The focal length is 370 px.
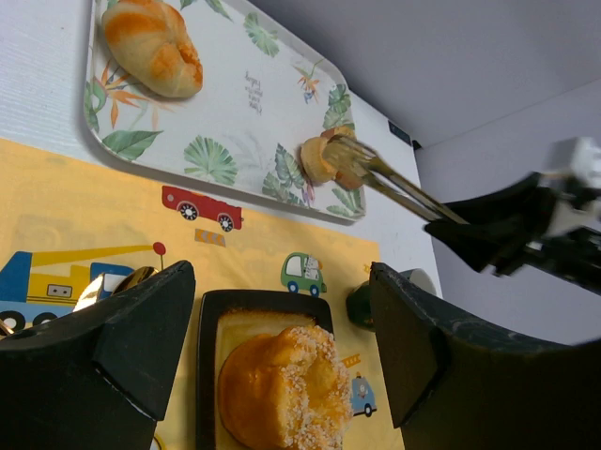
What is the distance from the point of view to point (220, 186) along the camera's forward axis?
41.7 centimetres

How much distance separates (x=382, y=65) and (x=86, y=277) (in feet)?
2.107

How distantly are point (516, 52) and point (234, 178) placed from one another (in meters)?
0.595

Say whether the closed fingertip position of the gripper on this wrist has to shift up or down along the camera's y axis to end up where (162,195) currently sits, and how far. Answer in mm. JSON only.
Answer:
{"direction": "up", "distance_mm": 50}

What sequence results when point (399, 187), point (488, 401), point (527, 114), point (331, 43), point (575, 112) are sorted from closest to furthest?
point (488, 401) → point (399, 187) → point (331, 43) → point (575, 112) → point (527, 114)

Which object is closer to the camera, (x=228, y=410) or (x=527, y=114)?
(x=228, y=410)

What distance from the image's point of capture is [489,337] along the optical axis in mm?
73

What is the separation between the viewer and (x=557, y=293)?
2.359ft

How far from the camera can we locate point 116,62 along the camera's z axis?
369 mm

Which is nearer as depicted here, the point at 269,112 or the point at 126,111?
the point at 126,111

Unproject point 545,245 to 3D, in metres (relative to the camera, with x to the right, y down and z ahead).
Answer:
(0.233, 0.015, 0.337)

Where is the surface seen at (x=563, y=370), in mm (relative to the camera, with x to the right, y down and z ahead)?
(34, 18, 45)

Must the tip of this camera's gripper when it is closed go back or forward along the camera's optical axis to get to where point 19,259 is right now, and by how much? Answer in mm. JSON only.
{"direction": "forward", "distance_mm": 123}

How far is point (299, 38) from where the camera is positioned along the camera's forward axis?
646 millimetres

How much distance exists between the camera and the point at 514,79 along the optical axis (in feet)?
2.395

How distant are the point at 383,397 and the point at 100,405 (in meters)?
0.552

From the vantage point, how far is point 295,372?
328mm

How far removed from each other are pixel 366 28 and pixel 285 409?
0.611 metres

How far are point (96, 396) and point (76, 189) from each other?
0.287m

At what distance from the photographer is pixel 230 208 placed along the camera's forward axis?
1.423 ft

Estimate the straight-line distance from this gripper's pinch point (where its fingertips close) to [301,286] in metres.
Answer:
0.343

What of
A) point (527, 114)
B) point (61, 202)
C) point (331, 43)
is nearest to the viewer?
point (61, 202)

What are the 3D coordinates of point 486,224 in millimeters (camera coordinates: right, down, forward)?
(197, -4, 374)

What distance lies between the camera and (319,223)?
0.553 m

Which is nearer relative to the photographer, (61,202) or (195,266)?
(61,202)

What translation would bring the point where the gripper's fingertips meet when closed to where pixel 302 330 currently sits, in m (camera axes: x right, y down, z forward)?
(0.015, 0.082, 0.209)

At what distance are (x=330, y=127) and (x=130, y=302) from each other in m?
0.583
